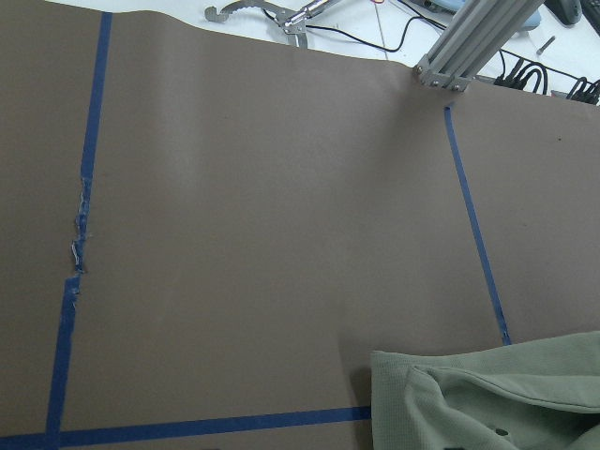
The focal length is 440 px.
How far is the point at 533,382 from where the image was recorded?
1.380 ft

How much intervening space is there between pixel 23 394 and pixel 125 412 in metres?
0.067

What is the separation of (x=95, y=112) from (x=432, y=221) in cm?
35.0

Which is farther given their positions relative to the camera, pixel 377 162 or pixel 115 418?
pixel 377 162

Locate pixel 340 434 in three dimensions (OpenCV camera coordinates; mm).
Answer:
(32, 165, 347)

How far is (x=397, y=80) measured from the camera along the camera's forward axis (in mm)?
543

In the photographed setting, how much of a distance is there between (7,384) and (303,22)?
59.0 cm

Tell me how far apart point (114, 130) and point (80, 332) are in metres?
0.182

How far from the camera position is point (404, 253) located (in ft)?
1.441

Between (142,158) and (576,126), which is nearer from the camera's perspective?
(142,158)

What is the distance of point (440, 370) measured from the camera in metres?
0.393

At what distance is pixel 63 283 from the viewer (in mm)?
330

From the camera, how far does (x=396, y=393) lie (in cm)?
36.7

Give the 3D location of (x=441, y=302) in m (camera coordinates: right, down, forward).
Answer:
(0.138, 0.073, 0.429)

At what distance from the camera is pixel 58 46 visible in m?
0.413

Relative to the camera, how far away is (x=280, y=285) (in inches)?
15.14

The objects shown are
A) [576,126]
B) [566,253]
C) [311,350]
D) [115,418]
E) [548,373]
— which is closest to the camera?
[115,418]

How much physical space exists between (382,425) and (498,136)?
394mm

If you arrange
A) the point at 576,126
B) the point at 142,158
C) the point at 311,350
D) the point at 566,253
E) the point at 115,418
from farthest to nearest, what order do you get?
1. the point at 576,126
2. the point at 566,253
3. the point at 142,158
4. the point at 311,350
5. the point at 115,418

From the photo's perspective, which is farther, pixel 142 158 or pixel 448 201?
pixel 448 201

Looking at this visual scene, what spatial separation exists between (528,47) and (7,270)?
3.076 feet

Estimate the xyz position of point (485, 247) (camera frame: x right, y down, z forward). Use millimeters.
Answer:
(201, 21, 476)

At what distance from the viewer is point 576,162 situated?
1.933ft
